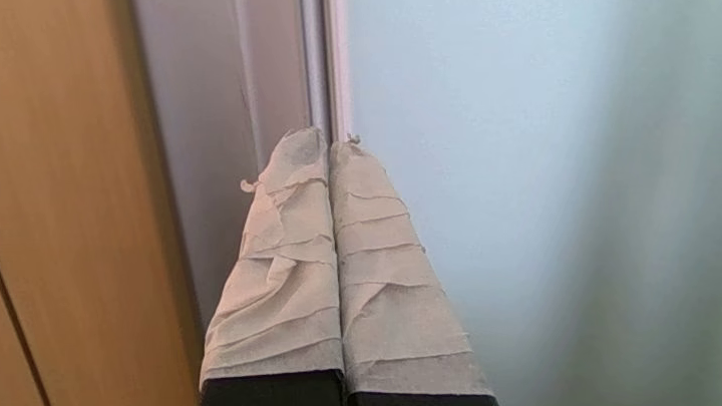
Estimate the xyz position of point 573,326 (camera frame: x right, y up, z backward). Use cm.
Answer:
(22.0, -13.1, -73.9)

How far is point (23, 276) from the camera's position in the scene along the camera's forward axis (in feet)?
1.57

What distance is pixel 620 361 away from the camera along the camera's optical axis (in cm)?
76.6

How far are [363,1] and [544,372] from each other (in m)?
0.47

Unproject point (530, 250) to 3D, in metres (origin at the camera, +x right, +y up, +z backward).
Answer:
(0.165, -0.047, -0.687)

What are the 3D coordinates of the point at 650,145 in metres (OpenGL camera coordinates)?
(0.255, 0.052, -0.632)

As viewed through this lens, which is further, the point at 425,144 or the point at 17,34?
the point at 425,144

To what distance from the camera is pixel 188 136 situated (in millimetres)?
556

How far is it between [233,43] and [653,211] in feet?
1.40

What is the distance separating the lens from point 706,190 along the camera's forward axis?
0.66 meters

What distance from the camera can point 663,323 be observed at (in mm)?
740

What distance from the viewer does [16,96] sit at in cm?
40.8

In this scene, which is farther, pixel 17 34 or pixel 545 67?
pixel 545 67

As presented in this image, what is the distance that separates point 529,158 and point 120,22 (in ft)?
1.28

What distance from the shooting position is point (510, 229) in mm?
673

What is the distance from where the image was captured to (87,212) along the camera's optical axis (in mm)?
458

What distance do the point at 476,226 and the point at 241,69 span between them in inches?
11.19

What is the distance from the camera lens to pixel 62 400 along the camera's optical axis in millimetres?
550

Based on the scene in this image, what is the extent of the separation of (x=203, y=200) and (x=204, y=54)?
140mm

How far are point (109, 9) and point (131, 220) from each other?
0.16 metres
